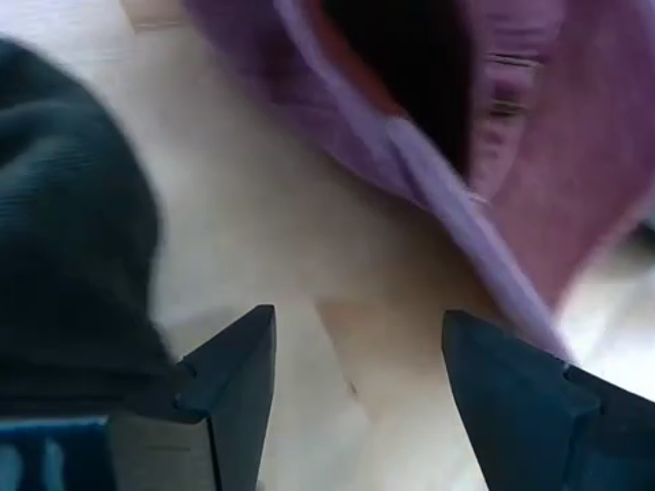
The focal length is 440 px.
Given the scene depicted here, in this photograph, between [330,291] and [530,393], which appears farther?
[330,291]

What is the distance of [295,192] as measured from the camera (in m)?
0.134

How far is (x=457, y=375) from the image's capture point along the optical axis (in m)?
0.097

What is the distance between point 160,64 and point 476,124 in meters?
0.110

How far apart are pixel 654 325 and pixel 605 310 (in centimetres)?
5.3

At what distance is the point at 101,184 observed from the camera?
100mm

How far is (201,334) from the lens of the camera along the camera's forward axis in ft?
0.368

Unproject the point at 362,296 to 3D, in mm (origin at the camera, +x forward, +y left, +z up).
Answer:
(141, -11, -16)

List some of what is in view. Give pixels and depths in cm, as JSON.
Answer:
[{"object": "dark hat", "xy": [7, 233], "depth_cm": 8.8}]

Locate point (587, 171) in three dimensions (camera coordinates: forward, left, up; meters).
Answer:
(0.186, -0.109, 0.031)

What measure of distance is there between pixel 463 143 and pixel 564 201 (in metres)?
0.060

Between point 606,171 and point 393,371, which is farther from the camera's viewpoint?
point 606,171

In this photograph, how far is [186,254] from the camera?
11.3cm

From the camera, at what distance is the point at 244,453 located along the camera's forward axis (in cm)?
7.7

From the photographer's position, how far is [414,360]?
14.8cm

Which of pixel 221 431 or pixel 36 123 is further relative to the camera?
pixel 36 123

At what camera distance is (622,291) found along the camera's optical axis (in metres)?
0.231
